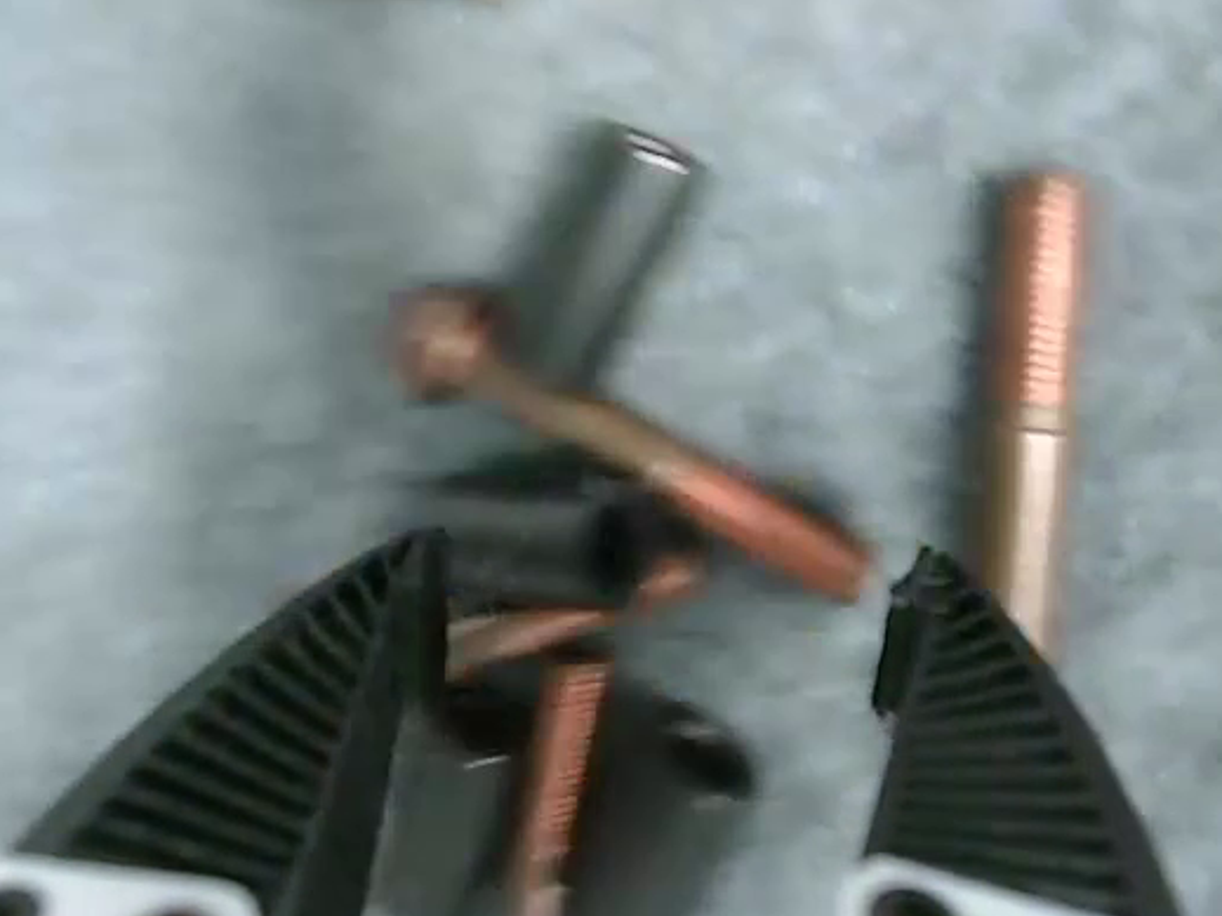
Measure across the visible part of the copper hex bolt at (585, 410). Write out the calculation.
True size: about 7.4 cm
Edge pixels: (396, 317), (848, 539)
Size in pixels = sqrt((848 - 396)^2 + (539 - 317)^2) = 504 px
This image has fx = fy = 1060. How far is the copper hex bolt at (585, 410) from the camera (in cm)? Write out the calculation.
Depth = focal length * true size / size in pixels = 1060 * 7.4 / 504 = 15.6 cm
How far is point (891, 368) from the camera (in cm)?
13.3
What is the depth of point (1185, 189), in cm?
11.5
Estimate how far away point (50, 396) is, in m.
0.215
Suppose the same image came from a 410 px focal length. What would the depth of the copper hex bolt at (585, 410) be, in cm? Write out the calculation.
Depth = focal length * true size / size in pixels = 410 * 7.4 / 504 = 6.0 cm
